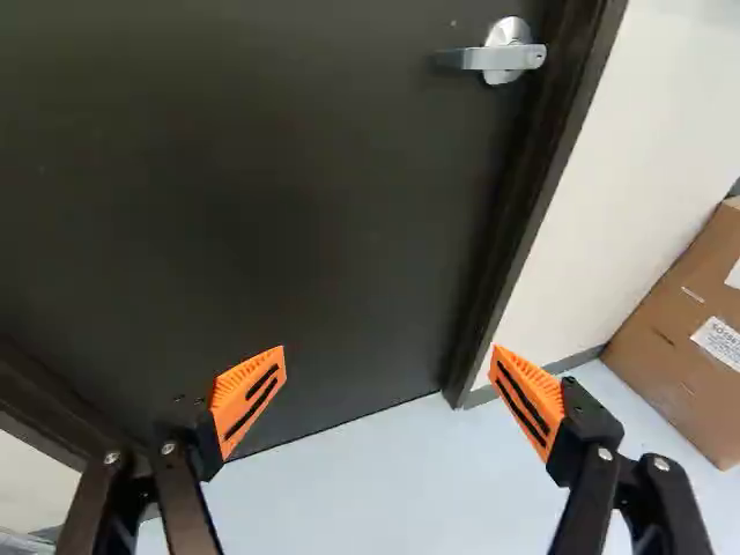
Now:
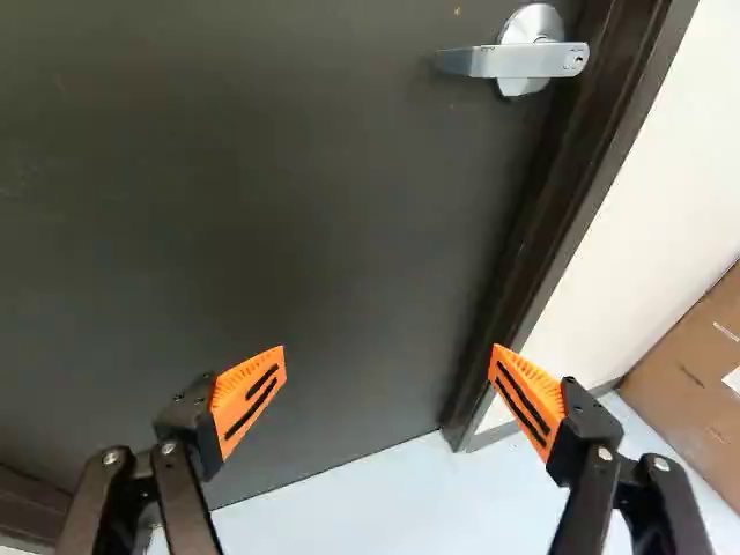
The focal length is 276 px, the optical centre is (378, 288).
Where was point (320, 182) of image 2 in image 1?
[350, 150]
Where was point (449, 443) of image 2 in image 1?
[448, 401]
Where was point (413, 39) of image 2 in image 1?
[420, 42]
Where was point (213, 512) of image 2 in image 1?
[239, 461]
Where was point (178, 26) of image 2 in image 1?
[260, 30]
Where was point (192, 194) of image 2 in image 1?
[256, 157]
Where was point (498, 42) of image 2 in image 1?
[482, 45]
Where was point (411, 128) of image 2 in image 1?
[418, 109]
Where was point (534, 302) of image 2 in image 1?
[517, 255]
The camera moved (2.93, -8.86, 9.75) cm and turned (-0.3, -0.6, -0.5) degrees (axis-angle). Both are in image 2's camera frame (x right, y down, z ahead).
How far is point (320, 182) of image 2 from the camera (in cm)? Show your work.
Same point in image 1: (350, 150)
Lens distortion: small
Corrected for the turn = (350, 150) rotated by (0.3, 0.6, 0.5) degrees = (354, 148)
Parallax in x = 354 - 320 = 34 px
Pixels from centre = 354 - 378 = -24 px
Depth = (focal length × move right - pixels from centre × move ahead) / parallax = (276 × 2.93 - (-24) × 9.75) / 34 = (808.68 - (-234)) / 34 = 1042.68 / 34 = 30.7 cm
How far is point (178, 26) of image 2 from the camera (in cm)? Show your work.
Same point in image 1: (260, 30)
Lens distortion: too large to triangulate
Depth ≈ 21.0 cm
